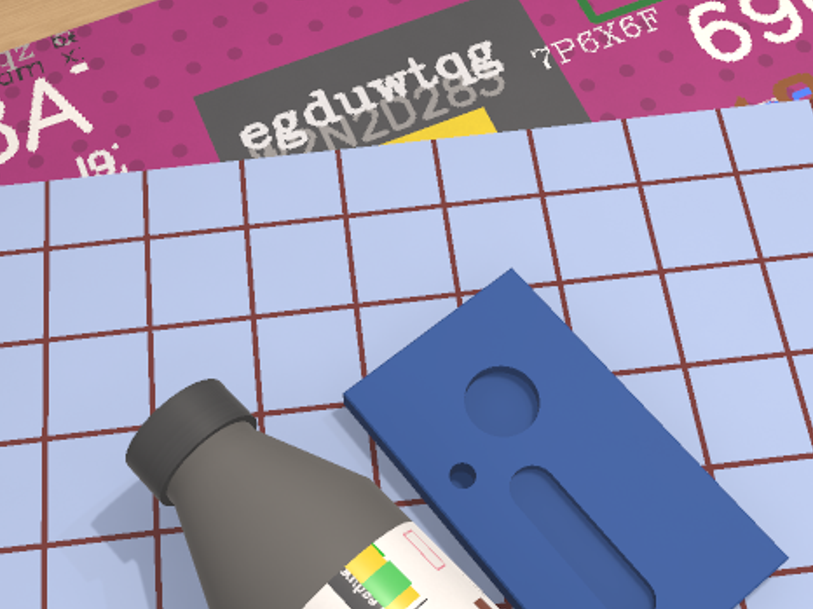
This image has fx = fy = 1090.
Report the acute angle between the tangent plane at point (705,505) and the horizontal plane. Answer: 0°.
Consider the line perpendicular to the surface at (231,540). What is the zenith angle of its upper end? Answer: 34°.
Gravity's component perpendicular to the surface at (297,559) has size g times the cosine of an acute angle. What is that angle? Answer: 6°.
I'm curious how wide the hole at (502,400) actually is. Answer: 2.0 cm.
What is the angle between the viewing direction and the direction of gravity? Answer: 25°.
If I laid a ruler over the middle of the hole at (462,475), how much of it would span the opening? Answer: 0.7 cm.
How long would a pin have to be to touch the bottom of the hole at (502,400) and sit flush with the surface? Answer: 0.5 cm.
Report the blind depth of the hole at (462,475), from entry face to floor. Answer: 0.8 cm.
